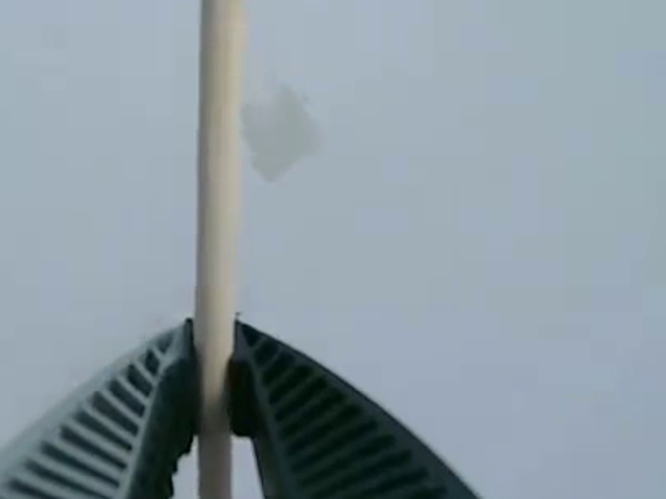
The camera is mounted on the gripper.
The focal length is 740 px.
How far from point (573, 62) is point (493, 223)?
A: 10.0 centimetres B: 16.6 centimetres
A
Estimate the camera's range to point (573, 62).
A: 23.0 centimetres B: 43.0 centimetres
B
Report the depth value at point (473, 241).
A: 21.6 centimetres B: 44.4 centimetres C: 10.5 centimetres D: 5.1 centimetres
B
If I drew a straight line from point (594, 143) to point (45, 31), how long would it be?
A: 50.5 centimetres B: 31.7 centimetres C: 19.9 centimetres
B
